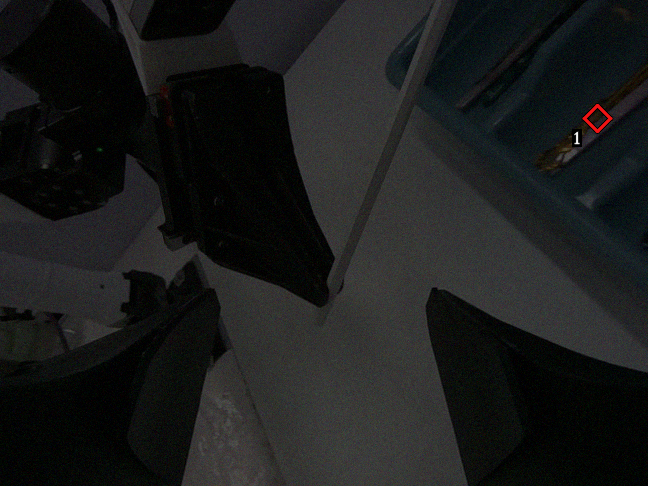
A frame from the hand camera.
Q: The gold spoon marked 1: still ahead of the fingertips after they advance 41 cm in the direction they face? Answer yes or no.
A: No.
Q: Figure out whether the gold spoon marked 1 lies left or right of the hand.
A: right
